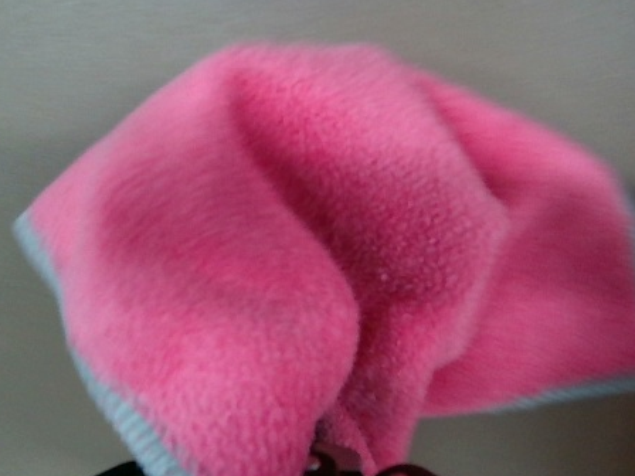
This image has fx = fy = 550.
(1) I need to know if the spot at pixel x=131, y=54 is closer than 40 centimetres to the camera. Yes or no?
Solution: yes
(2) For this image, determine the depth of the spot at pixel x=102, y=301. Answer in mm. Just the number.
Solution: 119
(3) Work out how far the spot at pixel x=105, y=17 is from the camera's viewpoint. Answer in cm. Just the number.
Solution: 15.5
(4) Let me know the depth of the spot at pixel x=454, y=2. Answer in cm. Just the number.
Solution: 15.0
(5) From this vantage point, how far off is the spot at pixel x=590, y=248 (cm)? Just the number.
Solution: 15.5
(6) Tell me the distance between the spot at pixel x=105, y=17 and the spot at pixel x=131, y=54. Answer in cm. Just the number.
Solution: 1.2
